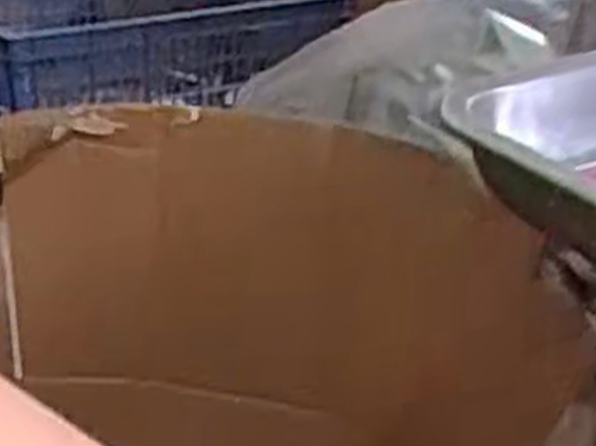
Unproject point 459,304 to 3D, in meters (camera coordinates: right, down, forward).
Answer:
(0.155, 0.078, 1.120)

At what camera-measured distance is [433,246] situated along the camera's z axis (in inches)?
42.75

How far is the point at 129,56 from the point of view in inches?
114.20

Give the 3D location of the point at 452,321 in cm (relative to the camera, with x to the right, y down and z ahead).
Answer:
(15.0, 9.6, 113.5)

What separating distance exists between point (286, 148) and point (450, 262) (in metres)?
0.212

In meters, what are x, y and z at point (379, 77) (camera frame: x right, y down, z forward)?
(0.129, -0.231, 1.869)

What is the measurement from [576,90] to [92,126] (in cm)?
49.4

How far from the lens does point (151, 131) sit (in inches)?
36.66

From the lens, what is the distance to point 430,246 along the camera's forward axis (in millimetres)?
1089

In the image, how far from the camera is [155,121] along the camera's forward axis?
3.035ft

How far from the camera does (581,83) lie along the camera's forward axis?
523 mm

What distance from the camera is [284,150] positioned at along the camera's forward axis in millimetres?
989

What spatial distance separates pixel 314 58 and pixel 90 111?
1.209 m

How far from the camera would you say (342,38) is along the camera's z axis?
6.353 feet

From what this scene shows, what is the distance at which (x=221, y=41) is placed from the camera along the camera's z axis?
294.7 centimetres
